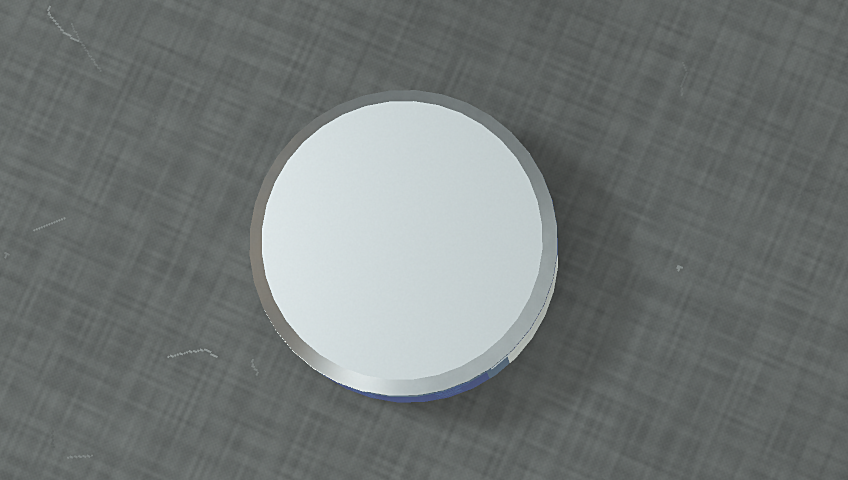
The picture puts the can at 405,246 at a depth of 566 mm.
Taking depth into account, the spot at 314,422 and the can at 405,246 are 64 mm apart.
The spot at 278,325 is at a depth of 568 mm.
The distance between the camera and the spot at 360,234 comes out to 567 mm.
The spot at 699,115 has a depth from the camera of 601 mm.
